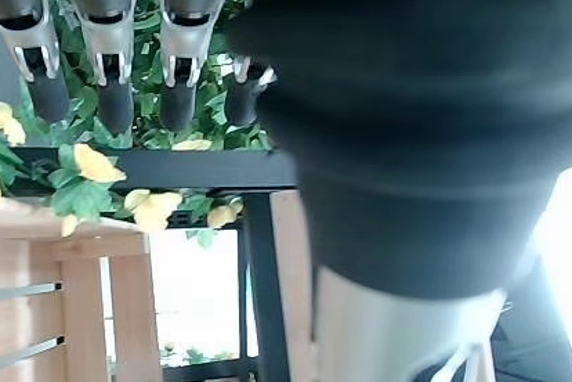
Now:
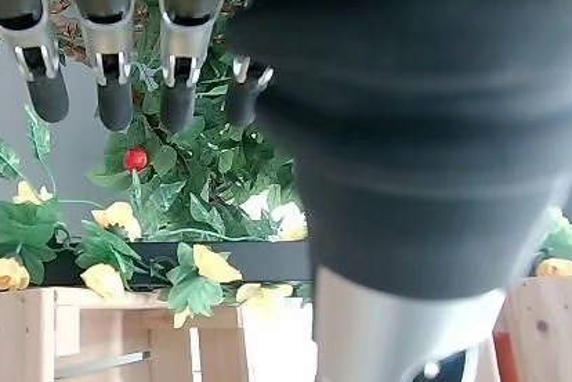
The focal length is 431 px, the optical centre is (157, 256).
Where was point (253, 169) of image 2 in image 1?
hidden
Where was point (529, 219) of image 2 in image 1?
on the gripper
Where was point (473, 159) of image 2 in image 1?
on the gripper
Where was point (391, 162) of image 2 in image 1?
on the gripper
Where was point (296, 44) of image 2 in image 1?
on the gripper
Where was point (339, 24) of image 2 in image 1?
on the gripper
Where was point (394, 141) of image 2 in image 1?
on the gripper
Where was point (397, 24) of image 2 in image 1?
on the gripper
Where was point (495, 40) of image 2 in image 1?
on the gripper
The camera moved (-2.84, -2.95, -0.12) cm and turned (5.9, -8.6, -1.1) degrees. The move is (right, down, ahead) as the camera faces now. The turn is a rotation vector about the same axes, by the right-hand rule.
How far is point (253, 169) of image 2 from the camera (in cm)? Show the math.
In image 1: hidden, so can't triangulate
Depth by eye ≈ 100.2 cm
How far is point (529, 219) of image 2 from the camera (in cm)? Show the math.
In image 1: it moves with the camera, so can't triangulate
Depth by eye ≈ 5.2 cm
